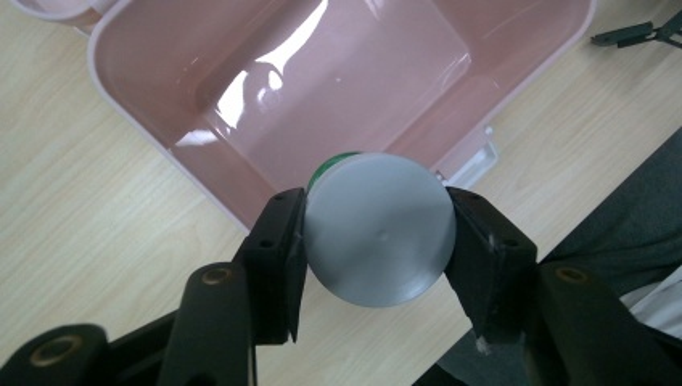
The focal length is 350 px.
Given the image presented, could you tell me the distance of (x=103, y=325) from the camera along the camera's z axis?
0.298 m

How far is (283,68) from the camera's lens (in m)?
0.285

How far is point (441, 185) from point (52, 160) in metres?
0.316

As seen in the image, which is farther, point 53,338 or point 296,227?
point 296,227

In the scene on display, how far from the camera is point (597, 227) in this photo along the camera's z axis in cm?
43.3

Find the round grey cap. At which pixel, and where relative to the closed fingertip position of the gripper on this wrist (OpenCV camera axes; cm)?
(378, 230), offset (0.0, 0.2, -2.3)

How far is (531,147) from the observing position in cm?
32.0

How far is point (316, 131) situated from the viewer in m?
0.295

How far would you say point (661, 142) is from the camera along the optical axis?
335mm

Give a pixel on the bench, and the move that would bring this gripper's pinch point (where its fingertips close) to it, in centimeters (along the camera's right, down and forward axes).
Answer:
(87, 225), offset (-21.8, 1.9, 17.2)

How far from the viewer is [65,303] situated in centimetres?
29.2

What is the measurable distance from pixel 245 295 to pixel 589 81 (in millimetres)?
374

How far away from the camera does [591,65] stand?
1.034ft

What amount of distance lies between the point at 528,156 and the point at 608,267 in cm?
23.6

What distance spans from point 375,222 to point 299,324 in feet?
0.848

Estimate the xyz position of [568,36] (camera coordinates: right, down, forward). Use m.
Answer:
(0.121, -0.084, 0.185)

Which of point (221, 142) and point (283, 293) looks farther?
point (221, 142)

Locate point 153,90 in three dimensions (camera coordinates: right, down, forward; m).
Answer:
(-0.118, -0.065, 0.219)

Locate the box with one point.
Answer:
[163, 97]

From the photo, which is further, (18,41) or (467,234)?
(18,41)
